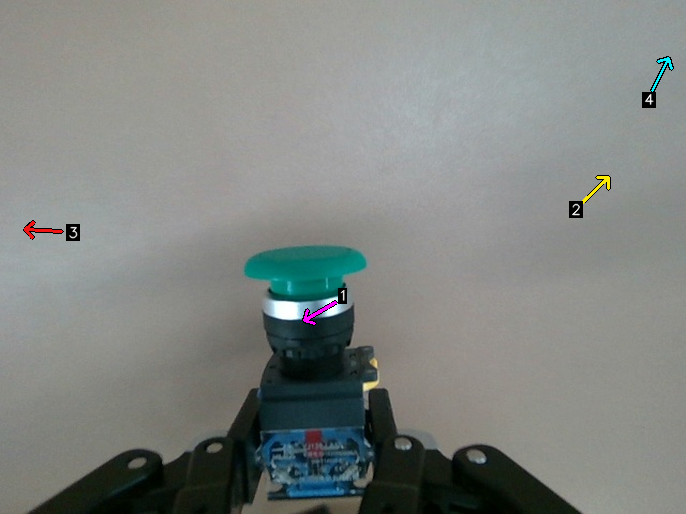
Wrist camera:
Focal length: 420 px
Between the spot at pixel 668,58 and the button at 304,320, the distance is thirteen inches.
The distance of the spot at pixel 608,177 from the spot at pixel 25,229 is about seventeen inches.
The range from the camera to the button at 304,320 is five inches.
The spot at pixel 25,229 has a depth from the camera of thirteen inches.
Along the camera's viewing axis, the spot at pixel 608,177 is twelve inches out.
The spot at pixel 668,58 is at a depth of eleven inches.
